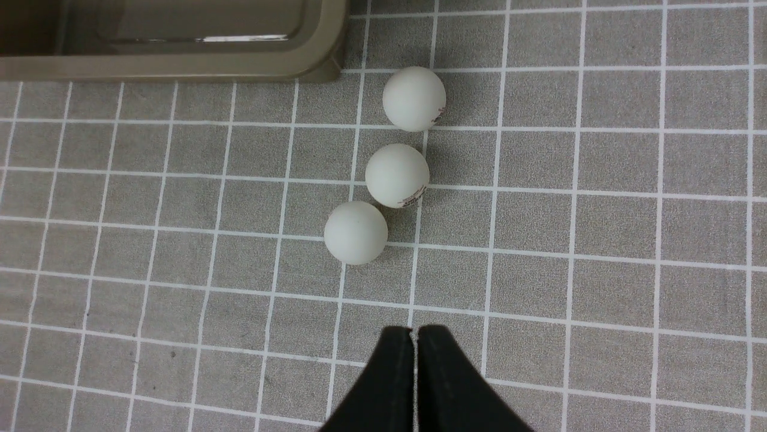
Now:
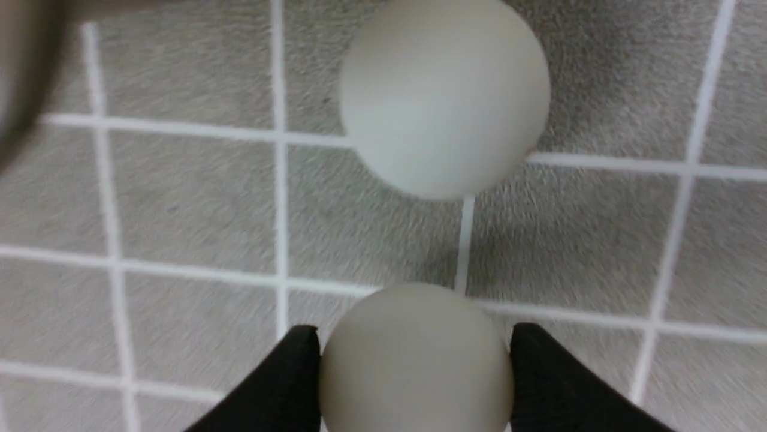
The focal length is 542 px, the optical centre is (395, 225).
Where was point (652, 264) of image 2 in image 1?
[491, 164]
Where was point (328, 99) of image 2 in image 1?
[376, 113]
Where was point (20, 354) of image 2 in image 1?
[241, 224]
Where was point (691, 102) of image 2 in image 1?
[496, 106]
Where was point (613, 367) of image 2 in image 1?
[482, 208]
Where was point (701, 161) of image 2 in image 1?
[502, 125]
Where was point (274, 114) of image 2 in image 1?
[356, 119]
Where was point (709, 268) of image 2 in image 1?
[512, 164]
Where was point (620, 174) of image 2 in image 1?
[476, 132]
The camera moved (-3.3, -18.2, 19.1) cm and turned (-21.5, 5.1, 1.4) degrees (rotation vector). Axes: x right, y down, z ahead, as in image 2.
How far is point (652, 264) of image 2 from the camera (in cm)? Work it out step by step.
In image 1: (491, 164)
Lens distortion: small
With the camera's turn undone = (491, 164) rotated by (21.5, -5.1, -1.4) degrees = (446, -62)
Disparity in y = -62 - 264 = -326 px
Pixels from centre = -62 - 225 = -287 px
Depth = (focal length * move down - pixels from centre * move ahead) / disparity = (542 * (-18.2) - (-287) * 19.1) / (-326) = (-9864.4 - (-5481.7)) / (-326) = -4382.7 / (-326) = 13.4 cm
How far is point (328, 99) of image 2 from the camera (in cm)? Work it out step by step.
In image 1: (376, 113)
Lens distortion: small
With the camera's turn undone = (376, 113) rotated by (21.5, -5.1, -1.4) degrees = (313, -130)
Disparity in y = -130 - 99 = -229 px
Pixels from centre = -130 - 225 = -355 px
Depth = (focal length * move down - pixels from centre * move ahead) / disparity = (542 * (-18.2) - (-355) * 19.1) / (-229) = (-9864.4 - (-6780.5)) / (-229) = -3083.9 / (-229) = 13.5 cm
